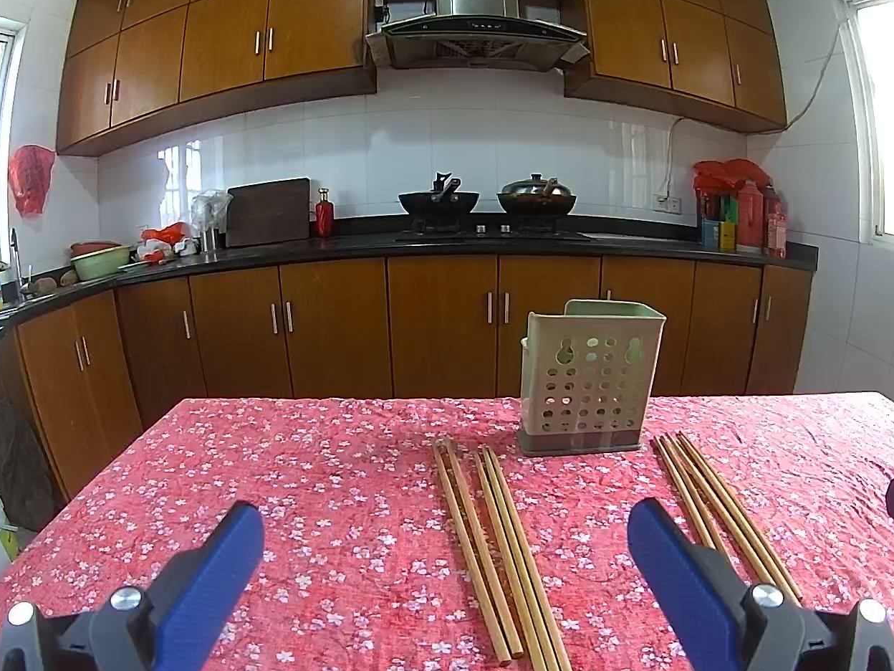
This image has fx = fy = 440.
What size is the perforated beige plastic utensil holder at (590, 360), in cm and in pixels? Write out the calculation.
Real span ≈ 15.6 cm
Edges: (589, 452), (595, 301)
Apparent span = √((595 − 589)² + (452 − 301)²) = 151 px
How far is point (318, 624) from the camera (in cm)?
23.7
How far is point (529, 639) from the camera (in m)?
0.23
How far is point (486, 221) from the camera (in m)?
1.70
